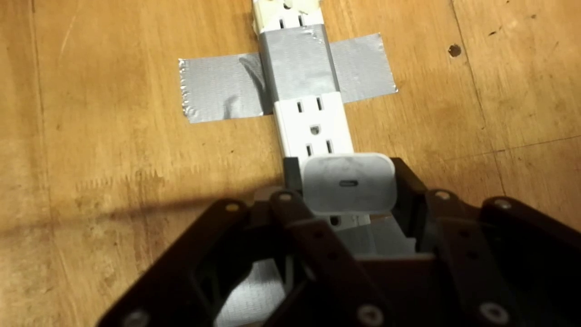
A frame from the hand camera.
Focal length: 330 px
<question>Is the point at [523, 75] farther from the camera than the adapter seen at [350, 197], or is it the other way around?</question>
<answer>the point at [523, 75]</answer>
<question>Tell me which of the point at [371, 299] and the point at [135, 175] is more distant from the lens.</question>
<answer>the point at [135, 175]</answer>
